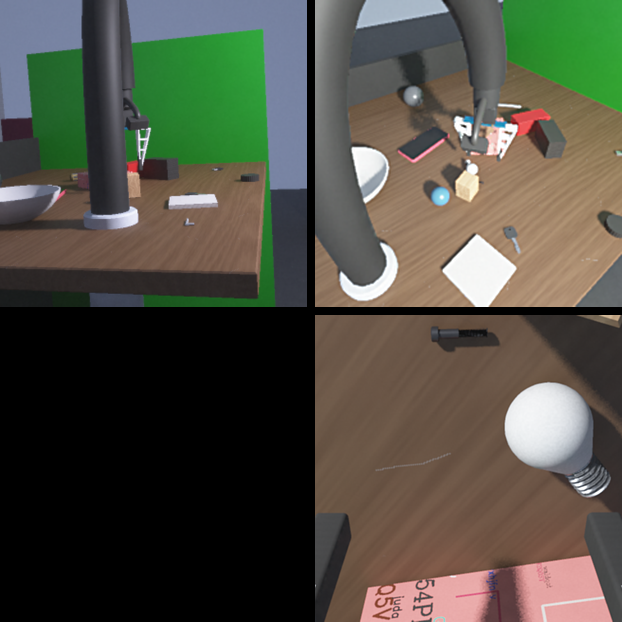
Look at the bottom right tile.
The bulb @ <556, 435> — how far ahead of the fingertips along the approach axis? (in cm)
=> 2.0
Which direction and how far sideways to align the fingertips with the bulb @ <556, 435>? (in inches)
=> right by 1.0
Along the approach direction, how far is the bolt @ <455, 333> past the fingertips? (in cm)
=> 4.2
